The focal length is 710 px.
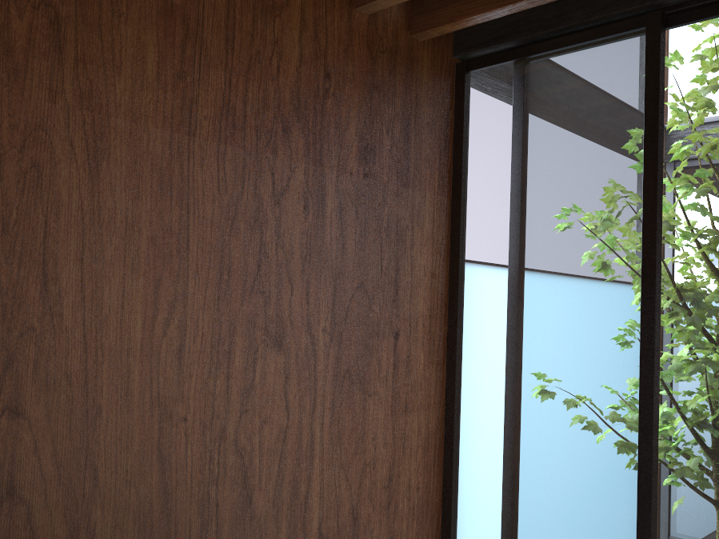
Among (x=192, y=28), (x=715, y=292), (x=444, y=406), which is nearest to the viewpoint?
(x=192, y=28)

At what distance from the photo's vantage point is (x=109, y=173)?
1.69 metres

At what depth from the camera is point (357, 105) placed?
2301 mm

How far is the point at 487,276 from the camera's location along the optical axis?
254 centimetres

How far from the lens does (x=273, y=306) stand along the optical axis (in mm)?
2035

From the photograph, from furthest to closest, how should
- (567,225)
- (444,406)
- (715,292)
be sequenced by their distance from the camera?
(444,406) > (567,225) > (715,292)

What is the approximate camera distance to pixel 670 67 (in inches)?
86.1

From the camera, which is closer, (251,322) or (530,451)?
(251,322)

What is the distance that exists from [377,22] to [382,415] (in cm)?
131

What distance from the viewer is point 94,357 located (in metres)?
1.65

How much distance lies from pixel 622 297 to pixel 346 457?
3.28 ft

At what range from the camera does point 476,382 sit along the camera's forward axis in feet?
8.33

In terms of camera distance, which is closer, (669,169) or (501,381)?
(669,169)

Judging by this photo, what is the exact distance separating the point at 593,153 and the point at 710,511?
1134mm

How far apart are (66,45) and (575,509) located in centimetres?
196

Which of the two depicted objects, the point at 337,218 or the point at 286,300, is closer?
the point at 286,300

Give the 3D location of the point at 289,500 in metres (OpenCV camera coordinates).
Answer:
(-0.21, 0.67, 2.06)

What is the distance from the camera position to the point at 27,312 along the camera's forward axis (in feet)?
5.07

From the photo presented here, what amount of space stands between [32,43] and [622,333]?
179 centimetres

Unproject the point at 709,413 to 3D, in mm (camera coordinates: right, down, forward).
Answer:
(1016, 416, 2034)

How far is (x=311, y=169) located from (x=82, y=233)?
0.74 meters

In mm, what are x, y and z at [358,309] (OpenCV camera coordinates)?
(-2, 131, 2289)

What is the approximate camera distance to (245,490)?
1951mm
